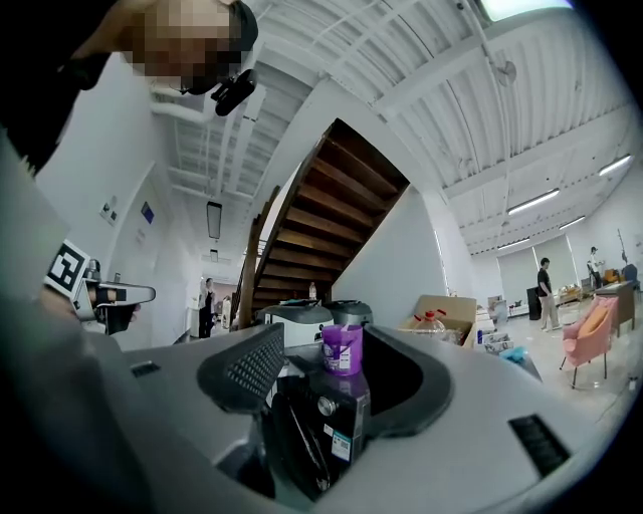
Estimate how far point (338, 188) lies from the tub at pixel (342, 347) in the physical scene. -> 142 centimetres
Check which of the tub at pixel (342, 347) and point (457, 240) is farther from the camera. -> point (457, 240)
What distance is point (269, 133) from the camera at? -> 120 centimetres
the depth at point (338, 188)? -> 148 centimetres
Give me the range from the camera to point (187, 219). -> 229 centimetres
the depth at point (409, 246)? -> 164 centimetres
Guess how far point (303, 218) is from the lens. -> 157 centimetres
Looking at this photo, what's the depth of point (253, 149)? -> 135 centimetres
